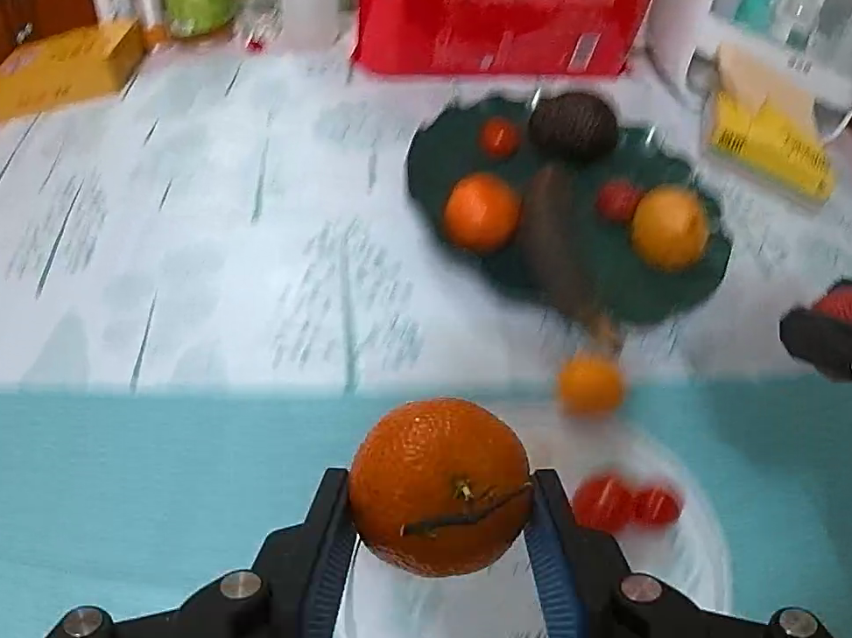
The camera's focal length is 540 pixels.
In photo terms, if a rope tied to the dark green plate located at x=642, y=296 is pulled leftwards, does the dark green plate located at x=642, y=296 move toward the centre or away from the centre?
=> toward the centre
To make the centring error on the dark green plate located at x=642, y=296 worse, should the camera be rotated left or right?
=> left
